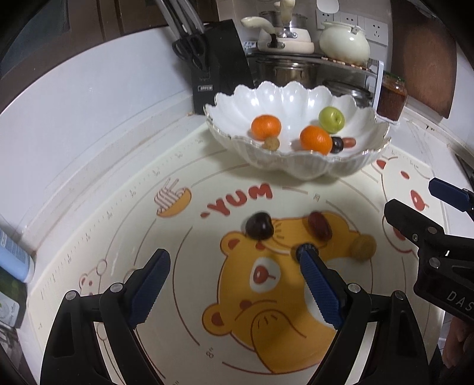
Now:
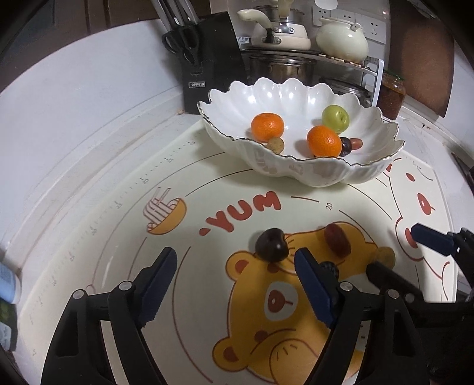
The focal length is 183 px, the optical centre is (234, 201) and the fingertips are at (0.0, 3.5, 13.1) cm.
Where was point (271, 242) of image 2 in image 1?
[258, 223]
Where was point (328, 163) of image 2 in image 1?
[305, 156]
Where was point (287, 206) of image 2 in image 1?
[278, 196]
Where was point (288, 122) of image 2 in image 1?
[287, 123]
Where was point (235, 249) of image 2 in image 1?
[229, 230]
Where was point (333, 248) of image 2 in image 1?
[316, 233]
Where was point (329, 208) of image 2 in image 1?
[317, 199]
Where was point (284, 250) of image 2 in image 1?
[269, 230]
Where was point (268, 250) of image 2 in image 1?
[256, 230]
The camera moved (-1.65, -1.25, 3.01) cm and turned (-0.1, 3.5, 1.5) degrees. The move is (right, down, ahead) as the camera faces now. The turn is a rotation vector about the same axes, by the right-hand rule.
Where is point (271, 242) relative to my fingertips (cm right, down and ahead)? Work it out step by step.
Match in image 1: (258, 223)
Lens distortion: small
With the camera's turn undone = (258, 223) rotated by (0.1, -3.5, -1.5) degrees = (247, 222)
Parallax in x = 247 - 271 = -24 px
Pixels from centre = 247 - 234 = 13 px
Depth = (focal length * move right - pixels from centre * move ahead) / parallax = (183 * (-1.65) - 13 * 3.01) / (-24) = (-301.95 - 39.13) / (-24) = -341.08 / (-24) = 14.2 cm
Right of the camera = (x - centre x) * depth / focal length = (271 - 234) * 14.2 / 183 = 2.9 cm
Down from the camera = (y - centre y) * depth / focal length = (242 - 201) * 14.2 / 183 = 3.2 cm
From the fingertips = (right, down, depth) - fingertips = (2.9, 3.2, 14.2) - (0.0, 3.5, 13.1) = (2.9, -0.3, 1.1) cm
Between the fingers? maybe
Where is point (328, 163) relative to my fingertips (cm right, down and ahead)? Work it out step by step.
Match in image 1: (305, 156)
Lens distortion: too large to triangulate
Estimated depth ~ 11.8 cm
Right of the camera ~ 6.8 cm
Down from the camera ~ -2.8 cm
From the fingertips = (right, down, depth) - fingertips = (6.8, -2.8, 11.8) - (0.0, 3.5, 13.1) = (6.8, -6.3, -1.3) cm
Between the fingers? no
